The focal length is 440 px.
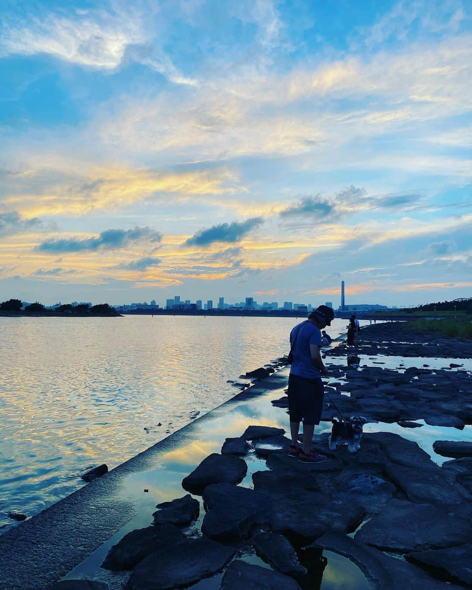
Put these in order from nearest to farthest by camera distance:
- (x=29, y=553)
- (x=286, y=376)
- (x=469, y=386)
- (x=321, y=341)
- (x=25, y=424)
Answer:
(x=29, y=553) → (x=321, y=341) → (x=25, y=424) → (x=469, y=386) → (x=286, y=376)

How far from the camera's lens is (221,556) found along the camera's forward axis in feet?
13.3

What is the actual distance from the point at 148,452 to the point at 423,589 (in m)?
5.00

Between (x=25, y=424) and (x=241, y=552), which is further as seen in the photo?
(x=25, y=424)

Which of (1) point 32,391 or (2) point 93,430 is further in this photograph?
(1) point 32,391

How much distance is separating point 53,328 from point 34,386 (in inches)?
2254

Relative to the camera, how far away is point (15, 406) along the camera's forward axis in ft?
42.0

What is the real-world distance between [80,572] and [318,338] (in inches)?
163

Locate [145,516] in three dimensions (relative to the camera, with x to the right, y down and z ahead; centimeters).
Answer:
(-102, 250, 496)

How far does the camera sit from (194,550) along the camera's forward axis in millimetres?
4066

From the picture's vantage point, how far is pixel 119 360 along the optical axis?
25.4m

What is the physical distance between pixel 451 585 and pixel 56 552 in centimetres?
354

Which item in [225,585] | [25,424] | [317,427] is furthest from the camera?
[25,424]

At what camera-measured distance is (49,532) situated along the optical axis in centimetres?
461

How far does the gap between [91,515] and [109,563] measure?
46.5 inches

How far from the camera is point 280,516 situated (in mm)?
4785

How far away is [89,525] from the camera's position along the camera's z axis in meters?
4.75

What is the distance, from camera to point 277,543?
166 inches

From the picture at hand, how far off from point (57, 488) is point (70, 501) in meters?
1.57

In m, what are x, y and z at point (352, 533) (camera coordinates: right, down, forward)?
(1.21, 2.48, 4.57)

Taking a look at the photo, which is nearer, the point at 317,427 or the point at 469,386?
the point at 317,427

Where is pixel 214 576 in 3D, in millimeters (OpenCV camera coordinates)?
(-186, 2421, 3779)

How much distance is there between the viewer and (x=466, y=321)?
4841cm
